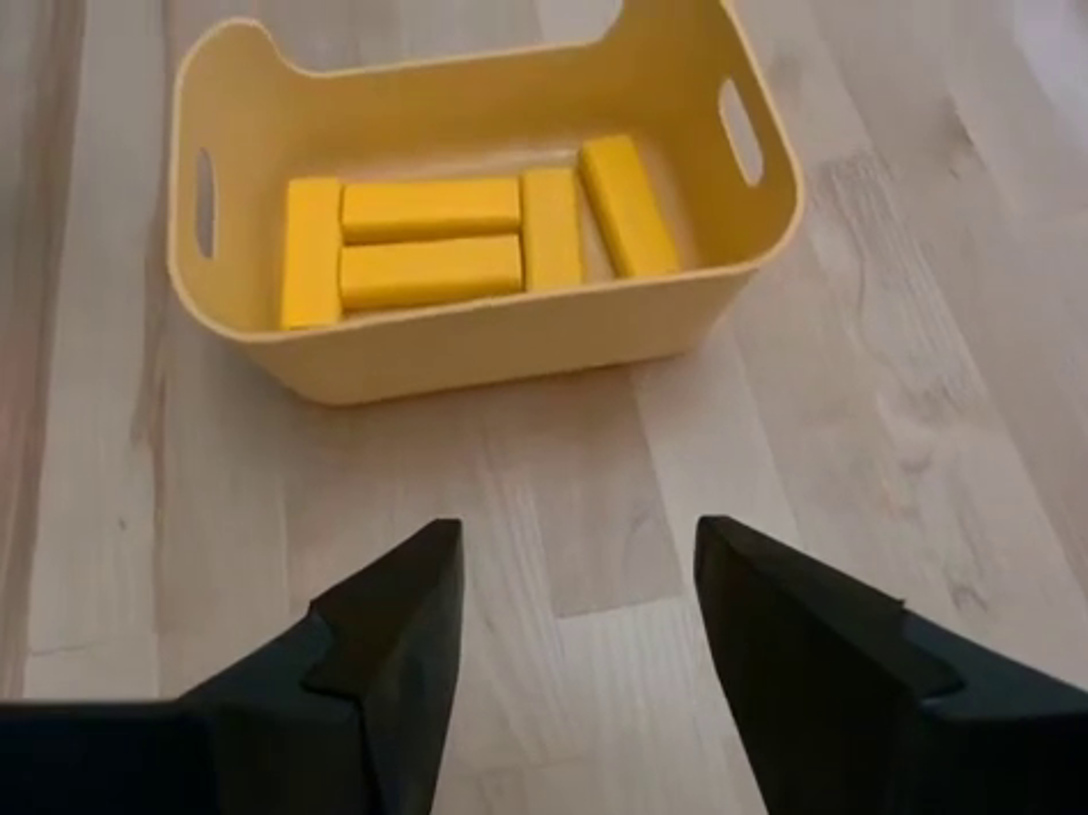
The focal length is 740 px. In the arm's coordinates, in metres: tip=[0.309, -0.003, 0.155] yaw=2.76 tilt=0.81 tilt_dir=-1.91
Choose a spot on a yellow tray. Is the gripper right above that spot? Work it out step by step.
Yellow tray: pixel (487, 113)
Going straight down, the gripper lands at: (566, 672)
Error right in the picture ≈ -0.028 m
Error up in the picture ≈ 0.227 m
Picture right, in the arm's axes = (cos(yaw), sin(yaw)) = (cos(2.76), sin(2.76)) = (-0.928, 0.372)
Picture up, in the arm's axes = (-sin(yaw), cos(yaw)) = (-0.372, -0.928)
Move = error right × picture right + error up × picture up = -0.028 × (-0.928, 0.372) + 0.227 × (-0.372, -0.928) = (-0.058, -0.221) m
Goal = tip + move = (0.309, -0.003) + (-0.058, -0.221) = (0.251, -0.224) m
Length of the move = √((-0.058)² + (-0.221)²) = 0.228 m
Lined up (within 0.02 m)? 0.228 ≥ 0.02, so no
